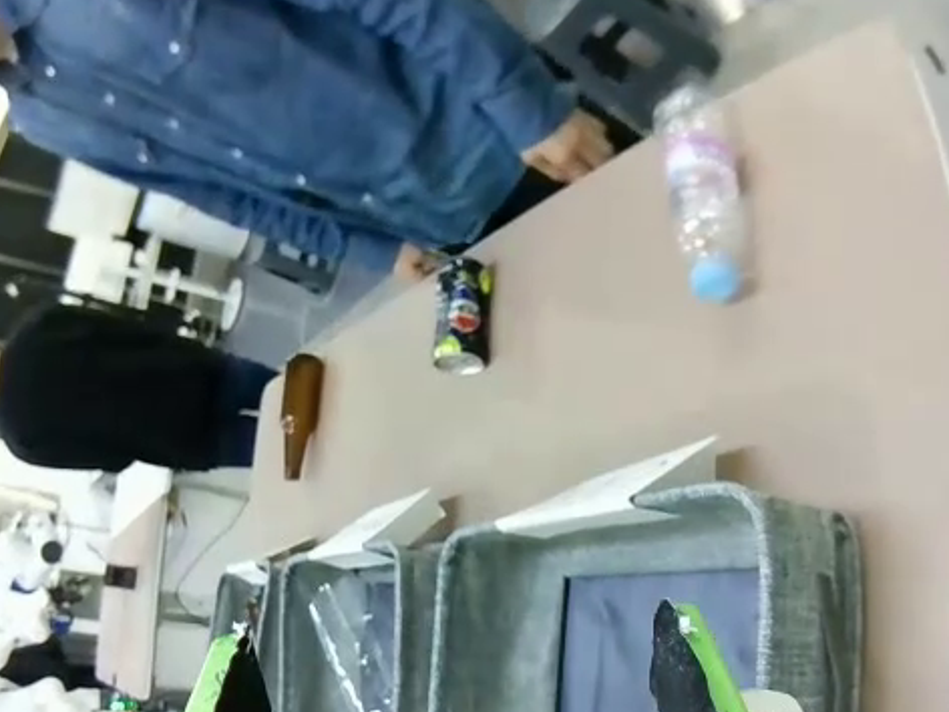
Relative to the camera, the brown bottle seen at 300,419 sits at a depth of 1.084 m.
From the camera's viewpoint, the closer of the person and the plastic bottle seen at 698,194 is the plastic bottle.
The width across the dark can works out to 0.055 m.
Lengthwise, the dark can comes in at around 0.120 m.
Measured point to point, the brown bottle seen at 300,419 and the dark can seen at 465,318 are 0.440 m apart.
